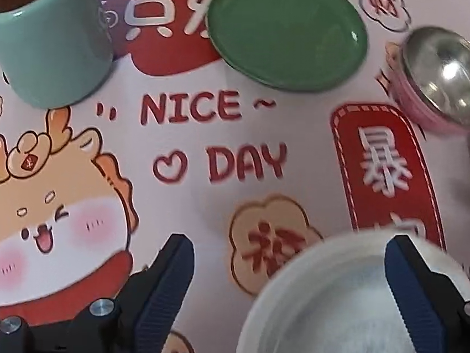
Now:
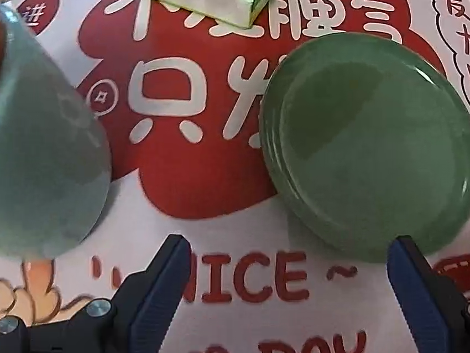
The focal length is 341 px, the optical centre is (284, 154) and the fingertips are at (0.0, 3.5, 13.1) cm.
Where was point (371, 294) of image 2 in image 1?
[288, 118]
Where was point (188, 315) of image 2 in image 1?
[158, 131]
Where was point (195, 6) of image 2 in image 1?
out of view
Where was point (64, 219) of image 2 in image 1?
[84, 79]
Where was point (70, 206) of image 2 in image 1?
[89, 71]
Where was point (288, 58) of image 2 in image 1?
out of view
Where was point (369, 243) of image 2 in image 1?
[281, 82]
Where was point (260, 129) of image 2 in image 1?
[208, 27]
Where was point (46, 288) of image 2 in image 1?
[62, 128]
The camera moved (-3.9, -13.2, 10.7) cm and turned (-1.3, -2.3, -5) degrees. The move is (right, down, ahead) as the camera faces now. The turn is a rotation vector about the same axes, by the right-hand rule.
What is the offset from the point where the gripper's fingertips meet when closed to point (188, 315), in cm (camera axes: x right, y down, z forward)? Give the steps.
Match in image 1: (158, 131)
Lens distortion: too large to triangulate
Depth by eye: about 18.1 cm
Right of the camera: about -5.8 cm
Down from the camera: about 9.6 cm
Offset = (right, down, depth) - fingertips = (-5.8, 9.6, 18.1) - (0.0, 3.5, 13.1) = (-5.8, 6.1, 5.0) cm
Would the fingertips close on that exact spot? no
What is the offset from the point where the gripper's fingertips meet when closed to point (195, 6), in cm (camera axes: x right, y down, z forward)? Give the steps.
Match in image 1: out of view, so can't triangulate
Depth by eye: about 24.8 cm
Right of the camera: about -7.2 cm
Down from the camera: about -11.8 cm
Offset = (right, down, depth) - fingertips = (-7.2, -11.8, 24.8) - (0.0, 3.5, 13.1) = (-7.2, -15.3, 11.7) cm
Would the fingertips close on that exact spot? no
